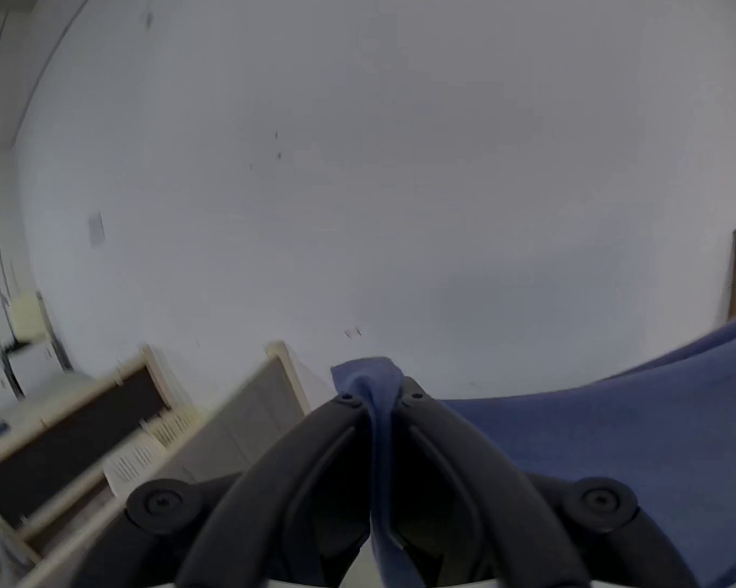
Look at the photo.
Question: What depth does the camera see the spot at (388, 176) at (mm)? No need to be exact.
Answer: 728 mm

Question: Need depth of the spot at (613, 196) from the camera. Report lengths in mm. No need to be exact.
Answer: 575 mm

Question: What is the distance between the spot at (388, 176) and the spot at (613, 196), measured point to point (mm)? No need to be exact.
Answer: 588 mm

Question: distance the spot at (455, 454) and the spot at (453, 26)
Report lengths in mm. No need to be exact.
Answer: 852 mm

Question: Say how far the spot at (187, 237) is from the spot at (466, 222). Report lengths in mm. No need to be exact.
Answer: 957 mm

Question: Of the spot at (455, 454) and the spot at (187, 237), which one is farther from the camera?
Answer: the spot at (187, 237)

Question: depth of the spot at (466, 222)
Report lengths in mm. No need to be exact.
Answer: 717 mm

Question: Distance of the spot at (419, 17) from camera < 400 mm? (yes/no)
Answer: no

